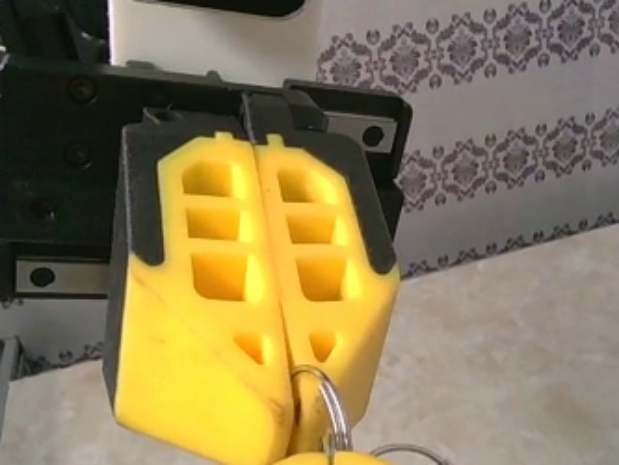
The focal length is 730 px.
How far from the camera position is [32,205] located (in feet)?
0.56

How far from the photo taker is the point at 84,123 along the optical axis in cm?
16.3

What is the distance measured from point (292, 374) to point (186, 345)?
1.8cm

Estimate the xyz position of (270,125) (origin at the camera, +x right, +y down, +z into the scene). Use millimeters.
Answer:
(-8, -23, 160)

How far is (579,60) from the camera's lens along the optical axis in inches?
29.70

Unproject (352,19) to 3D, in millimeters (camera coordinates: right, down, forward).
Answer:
(40, -198, 674)

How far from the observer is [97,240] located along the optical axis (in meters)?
0.18

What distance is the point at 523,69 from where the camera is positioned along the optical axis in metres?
0.74

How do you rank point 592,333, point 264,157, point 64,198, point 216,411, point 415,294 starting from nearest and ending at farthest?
point 216,411, point 264,157, point 64,198, point 592,333, point 415,294

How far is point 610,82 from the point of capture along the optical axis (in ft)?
2.55

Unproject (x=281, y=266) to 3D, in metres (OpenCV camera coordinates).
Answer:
(-0.005, 0.006, 0.132)

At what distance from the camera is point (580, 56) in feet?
2.47

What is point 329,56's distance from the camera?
0.69 metres

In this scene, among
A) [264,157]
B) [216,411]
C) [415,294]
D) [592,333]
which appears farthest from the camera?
[415,294]

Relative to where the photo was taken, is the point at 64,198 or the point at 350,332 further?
the point at 64,198

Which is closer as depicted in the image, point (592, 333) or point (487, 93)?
point (592, 333)

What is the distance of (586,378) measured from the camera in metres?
0.58

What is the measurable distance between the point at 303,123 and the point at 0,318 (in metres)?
0.64

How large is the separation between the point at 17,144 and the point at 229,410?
0.08 metres

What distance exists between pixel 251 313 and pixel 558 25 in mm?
697

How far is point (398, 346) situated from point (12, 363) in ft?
1.20

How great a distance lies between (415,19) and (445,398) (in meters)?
0.35

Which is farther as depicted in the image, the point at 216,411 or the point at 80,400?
the point at 80,400
